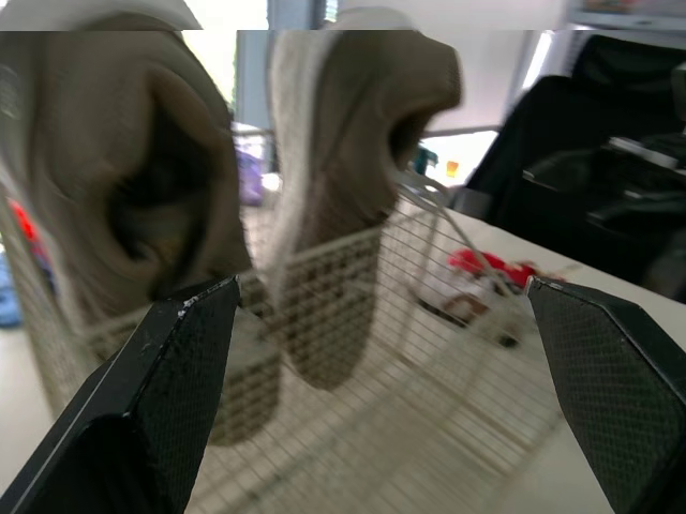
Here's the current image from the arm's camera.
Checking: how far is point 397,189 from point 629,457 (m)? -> 0.196 metres
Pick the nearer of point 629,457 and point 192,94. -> point 629,457
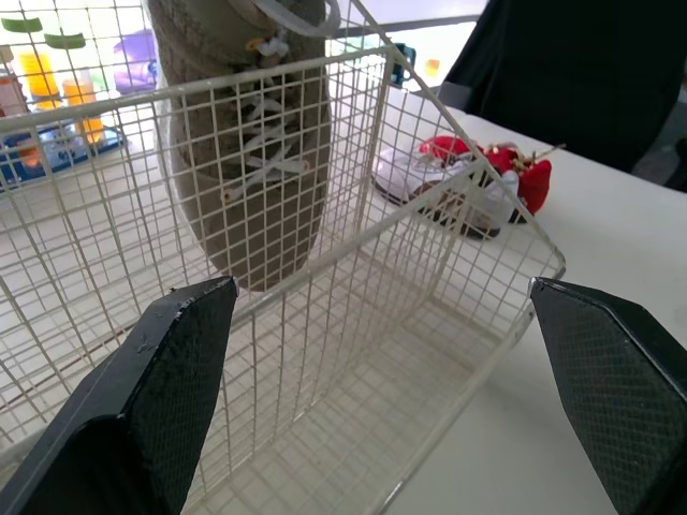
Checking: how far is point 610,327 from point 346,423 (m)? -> 0.213 metres
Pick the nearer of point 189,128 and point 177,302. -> point 177,302
